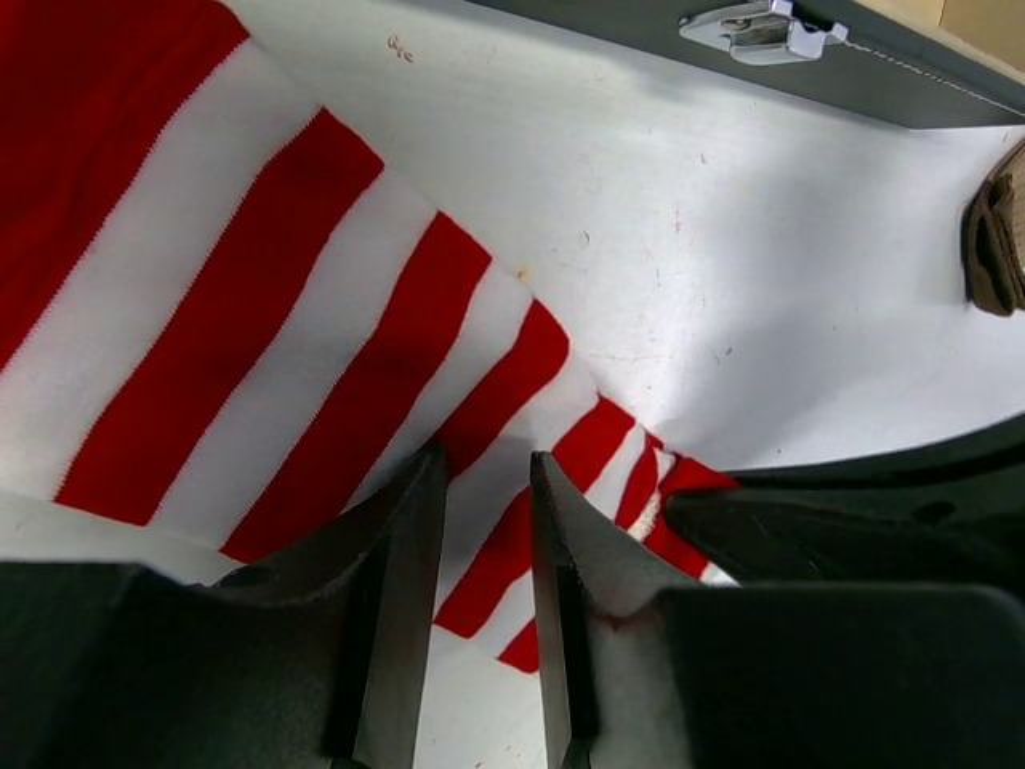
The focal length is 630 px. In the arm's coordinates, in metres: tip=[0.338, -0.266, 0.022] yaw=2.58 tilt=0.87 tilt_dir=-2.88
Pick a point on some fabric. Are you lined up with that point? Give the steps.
Fabric: at (244, 321)
Spot straight below the gripper: (477, 458)
Offset right in the image ≈ -0.051 m
Offset up in the image ≈ 0.039 m
Image right, in the arm's axes = (cos(yaw), sin(yaw)) = (cos(2.58), sin(2.58)) = (-0.846, 0.533)
Image up, in the arm's axes = (-sin(yaw), cos(yaw)) = (-0.533, -0.846)
Move = offset right · image right + offset up · image up = -0.051 · (-0.846, 0.533) + 0.039 · (-0.533, -0.846) = (0.022, -0.060) m
New position = tip + move = (0.338, -0.266) + (0.022, -0.060) = (0.360, -0.326) m
Length of the move = √(0.022² + (-0.060)²) = 0.064 m
Lined up (within 0.02 m)? 0.064 ≥ 0.02, so no
